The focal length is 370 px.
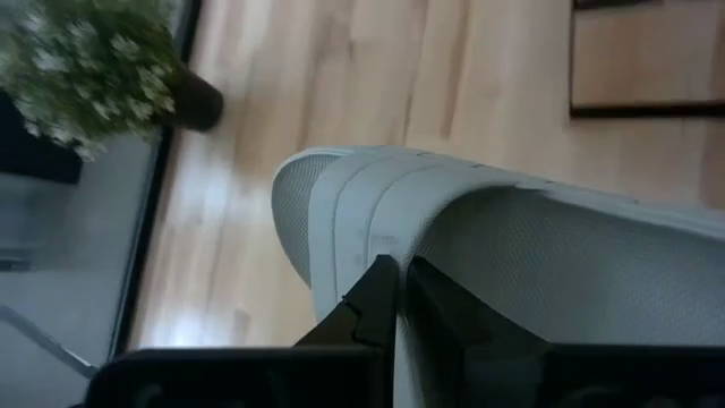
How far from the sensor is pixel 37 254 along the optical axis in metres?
2.300

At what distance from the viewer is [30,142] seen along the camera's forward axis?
2.009 meters

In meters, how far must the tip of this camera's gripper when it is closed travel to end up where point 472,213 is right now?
0.041

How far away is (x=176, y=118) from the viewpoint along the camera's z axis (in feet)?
1.447

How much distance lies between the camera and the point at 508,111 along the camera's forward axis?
32.2cm

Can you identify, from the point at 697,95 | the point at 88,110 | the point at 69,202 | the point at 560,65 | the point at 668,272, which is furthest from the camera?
the point at 69,202

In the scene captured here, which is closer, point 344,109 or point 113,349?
point 344,109

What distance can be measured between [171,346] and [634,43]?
0.588 metres

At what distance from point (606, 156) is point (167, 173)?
52.9 cm

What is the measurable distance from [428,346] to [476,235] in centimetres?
6.9

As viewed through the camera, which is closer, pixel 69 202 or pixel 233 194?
pixel 233 194

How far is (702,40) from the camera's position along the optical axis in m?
0.266

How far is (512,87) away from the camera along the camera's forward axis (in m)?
0.322

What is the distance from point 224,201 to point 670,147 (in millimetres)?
449

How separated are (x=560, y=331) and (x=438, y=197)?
0.084 metres

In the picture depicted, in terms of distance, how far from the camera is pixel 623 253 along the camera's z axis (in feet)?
0.423

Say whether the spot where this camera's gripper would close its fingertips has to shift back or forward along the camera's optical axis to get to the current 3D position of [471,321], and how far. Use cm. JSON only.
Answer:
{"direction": "back", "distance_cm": 4.3}

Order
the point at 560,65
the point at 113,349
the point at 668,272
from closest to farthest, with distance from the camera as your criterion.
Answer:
the point at 668,272 < the point at 560,65 < the point at 113,349

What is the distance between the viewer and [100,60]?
1.082ft

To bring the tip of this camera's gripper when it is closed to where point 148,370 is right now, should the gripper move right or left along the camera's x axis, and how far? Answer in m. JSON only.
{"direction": "left", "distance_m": 0.031}

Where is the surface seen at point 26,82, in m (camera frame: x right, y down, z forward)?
(-0.303, -0.112, 0.325)

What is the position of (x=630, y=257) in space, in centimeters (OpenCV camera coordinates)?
(9.4, 1.8, 12.8)

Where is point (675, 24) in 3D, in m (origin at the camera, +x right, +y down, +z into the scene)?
(0.234, -0.138, 0.275)

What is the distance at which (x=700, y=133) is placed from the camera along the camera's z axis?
10.22 inches

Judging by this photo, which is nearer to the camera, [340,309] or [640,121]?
[340,309]

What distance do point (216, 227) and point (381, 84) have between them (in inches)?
10.57

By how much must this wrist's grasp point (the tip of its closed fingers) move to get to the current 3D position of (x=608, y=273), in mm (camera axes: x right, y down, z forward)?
(78, 5, 22)
